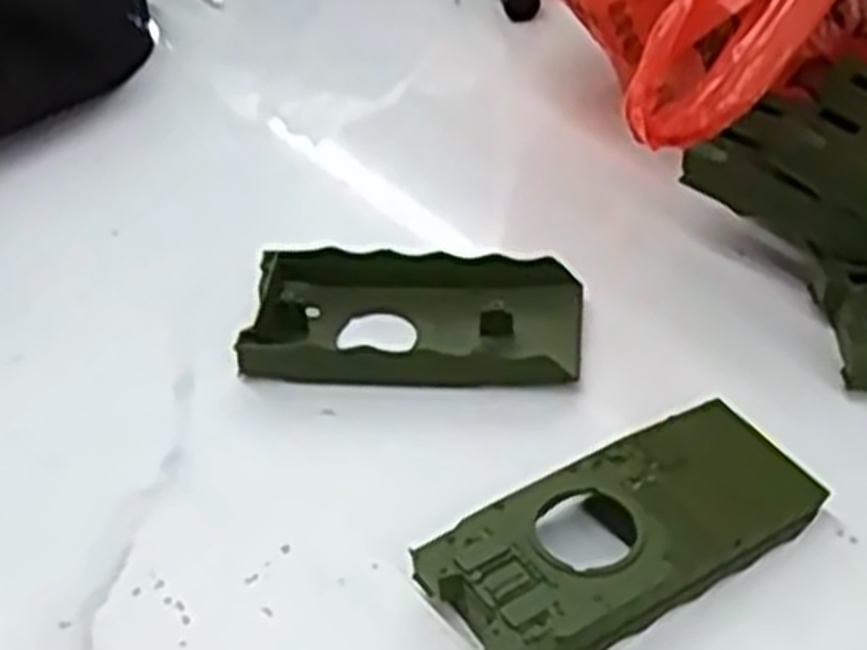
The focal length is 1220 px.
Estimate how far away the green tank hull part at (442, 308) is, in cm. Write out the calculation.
Edges: (239, 334), (581, 347)
Actual size: about 10.8 cm
Size in pixels = sqrt((581 - 239)^2 + (347 - 334)^2) = 342 px
Depth = focal length * actual size / size in pixels = 1220 * 10.8 / 342 = 38.5 cm
